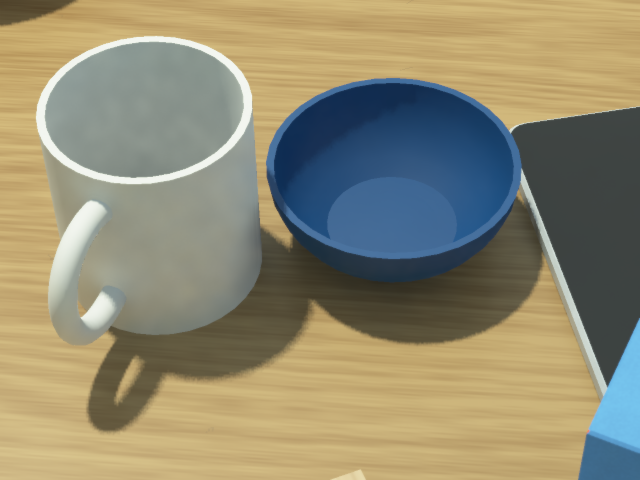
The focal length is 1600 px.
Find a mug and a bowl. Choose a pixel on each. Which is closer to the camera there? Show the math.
Mug: pixel (155, 225), depth ≈ 56.1 cm
Bowl: pixel (393, 177), depth ≈ 65.5 cm
Comparison: 56.1 < 65.5
Answer: mug
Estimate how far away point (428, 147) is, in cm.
65.2
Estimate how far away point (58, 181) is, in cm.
56.5
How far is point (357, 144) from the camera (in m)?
0.653
